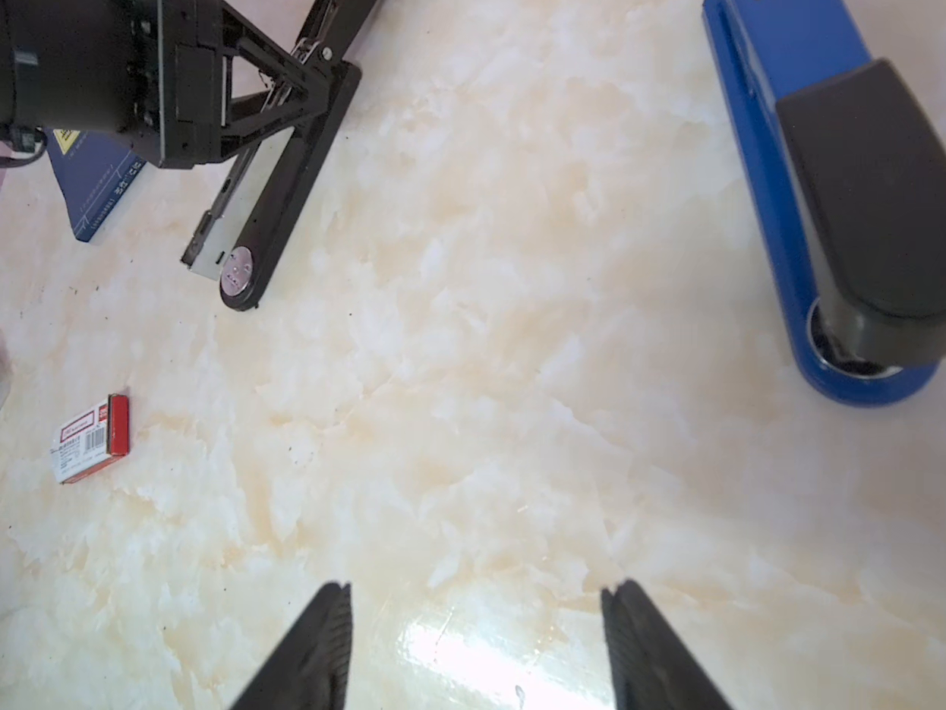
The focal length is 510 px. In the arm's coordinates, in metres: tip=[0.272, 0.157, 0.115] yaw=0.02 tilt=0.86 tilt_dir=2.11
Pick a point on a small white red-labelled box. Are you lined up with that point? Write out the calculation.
Small white red-labelled box: pixel (93, 434)
Where the gripper would land if lowered straight down: (616, 537)
Gap right in the image ~ -0.345 m
Gap up in the image ~ 0.042 m
Image right, in the arm's axes = (cos(yaw), sin(yaw)) = (cos(0.02), sin(0.02)) = (1.000, 0.020)
Image up, in the arm's axes = (-sin(yaw), cos(yaw)) = (-0.020, 1.000)
Move = gap right * image right + gap up * image up = -0.345 * (1.000, 0.020) + 0.042 * (-0.020, 1.000) = (-0.346, 0.035) m
New position = tip + move = (0.272, 0.157) + (-0.346, 0.035) = (-0.074, 0.192) m
Length of the move = sqrt((-0.346)**2 + 0.035**2) = 0.348 m
Lined up (within 0.02 m)? 0.348 >= 0.02, so no
